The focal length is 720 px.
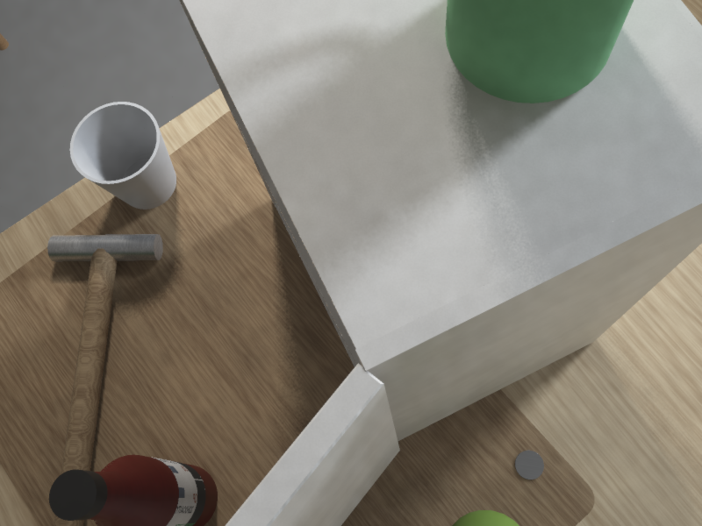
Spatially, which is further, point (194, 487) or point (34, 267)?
point (34, 267)

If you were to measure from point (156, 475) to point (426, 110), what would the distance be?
0.34m

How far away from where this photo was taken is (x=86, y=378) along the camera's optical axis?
0.68 m

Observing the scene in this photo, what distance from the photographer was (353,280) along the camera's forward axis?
1.031 ft

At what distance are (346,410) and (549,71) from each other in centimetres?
17.0

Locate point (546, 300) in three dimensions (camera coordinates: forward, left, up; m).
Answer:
(0.350, -0.095, -0.018)

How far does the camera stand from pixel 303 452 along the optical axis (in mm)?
292

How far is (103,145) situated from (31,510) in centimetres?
35.8

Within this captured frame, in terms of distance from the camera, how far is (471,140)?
0.33 m

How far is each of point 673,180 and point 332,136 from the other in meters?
0.15

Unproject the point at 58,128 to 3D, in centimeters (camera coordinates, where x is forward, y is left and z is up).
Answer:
(160.8, 65.7, 30.3)

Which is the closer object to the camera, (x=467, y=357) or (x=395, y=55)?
(x=395, y=55)

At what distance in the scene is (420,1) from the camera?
0.36m

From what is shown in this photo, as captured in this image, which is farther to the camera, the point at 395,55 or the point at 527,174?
the point at 395,55

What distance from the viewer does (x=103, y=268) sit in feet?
2.33

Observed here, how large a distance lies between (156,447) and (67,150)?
110.1cm

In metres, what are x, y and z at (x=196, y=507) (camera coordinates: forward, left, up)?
(0.595, 0.128, -0.203)

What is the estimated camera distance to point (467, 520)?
23.05 inches

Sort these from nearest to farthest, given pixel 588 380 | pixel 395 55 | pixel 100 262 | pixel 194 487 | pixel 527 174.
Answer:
1. pixel 527 174
2. pixel 395 55
3. pixel 194 487
4. pixel 588 380
5. pixel 100 262

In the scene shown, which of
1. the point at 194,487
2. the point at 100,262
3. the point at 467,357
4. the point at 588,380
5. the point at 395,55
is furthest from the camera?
the point at 100,262

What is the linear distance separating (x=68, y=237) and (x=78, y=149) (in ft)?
0.31

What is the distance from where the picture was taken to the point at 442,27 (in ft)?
1.16

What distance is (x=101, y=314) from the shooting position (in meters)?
0.70
